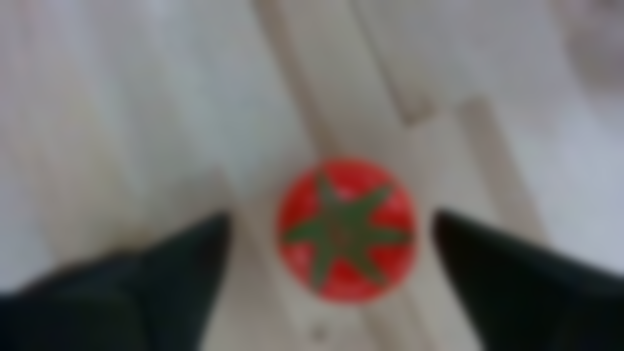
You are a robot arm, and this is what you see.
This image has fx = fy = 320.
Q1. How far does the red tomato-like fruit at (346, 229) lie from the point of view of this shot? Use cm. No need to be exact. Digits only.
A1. 10

